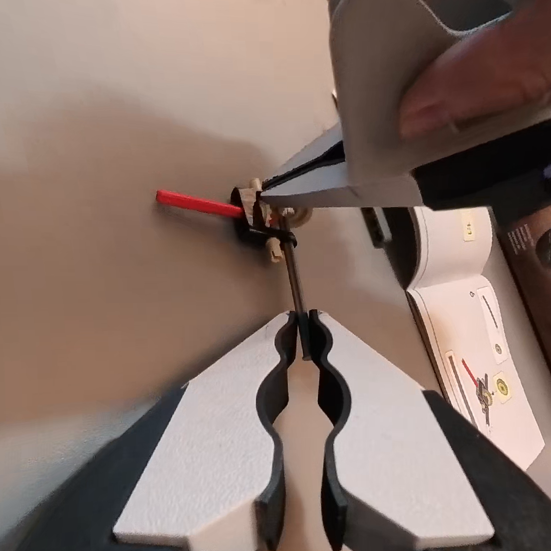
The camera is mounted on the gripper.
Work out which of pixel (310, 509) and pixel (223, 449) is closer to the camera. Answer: It's pixel (223, 449).
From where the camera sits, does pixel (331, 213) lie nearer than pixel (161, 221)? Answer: no
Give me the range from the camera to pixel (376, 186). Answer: Roughly 5 inches from the viewpoint.
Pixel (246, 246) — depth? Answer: Maybe 7 inches.
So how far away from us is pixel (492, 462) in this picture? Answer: I'd say 3 inches.
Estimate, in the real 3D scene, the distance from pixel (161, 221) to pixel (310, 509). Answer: Estimated: 5 inches.
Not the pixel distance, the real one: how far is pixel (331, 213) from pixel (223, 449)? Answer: That's roughly 6 inches.
